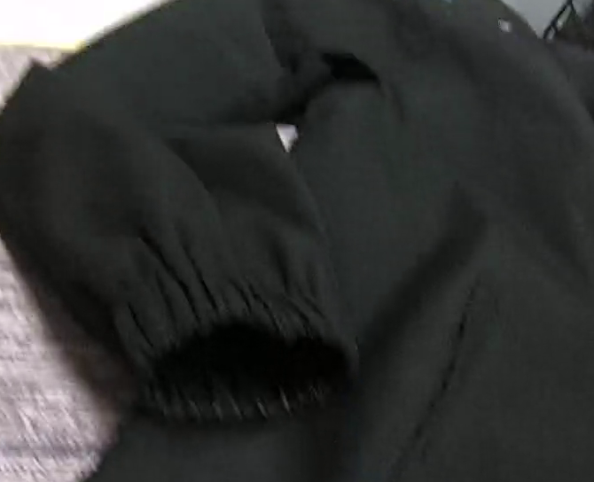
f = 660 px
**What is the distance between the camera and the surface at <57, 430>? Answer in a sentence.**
The camera is 0.239 m from the surface at <57, 430>.

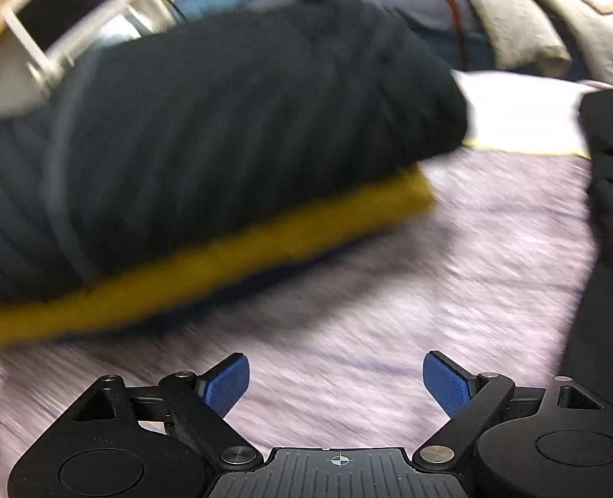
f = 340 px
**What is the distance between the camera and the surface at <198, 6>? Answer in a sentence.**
The camera is 1.150 m from the surface at <198, 6>.

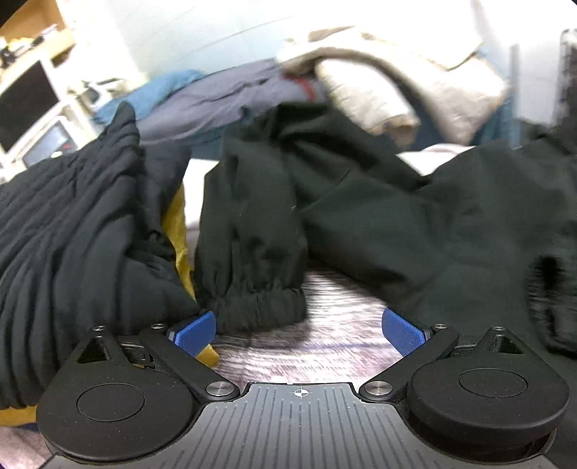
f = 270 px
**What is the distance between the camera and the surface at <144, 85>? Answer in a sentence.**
The camera is 1.325 m from the surface at <144, 85>.

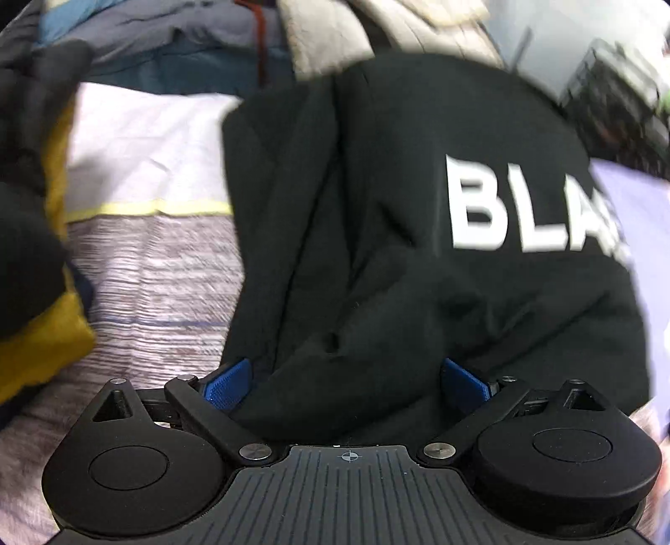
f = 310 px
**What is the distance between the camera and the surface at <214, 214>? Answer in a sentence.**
The camera is 0.231 m from the surface at <214, 214>.

